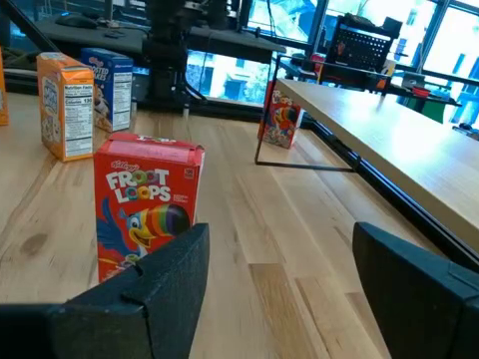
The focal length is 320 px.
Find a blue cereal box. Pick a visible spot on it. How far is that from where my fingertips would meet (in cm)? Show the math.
Where the fingertips would meet: at (286, 234), depth ≈ 10.9 cm
Blue cereal box: at (112, 65), depth ≈ 50.0 cm
Forward = object depth − fingertip depth = 50.0 − 10.9 = 39.1 cm
Right of the fingertips ≈ -23.2 cm
Down from the fingertips ≈ -19.6 cm
Straight-line distance = √(forward² + right² + down²) = √(39.1² + (-23.2)² + (-19.6)²) = 49.5 cm
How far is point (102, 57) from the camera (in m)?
0.502
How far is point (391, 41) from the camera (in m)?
2.310
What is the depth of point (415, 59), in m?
3.718
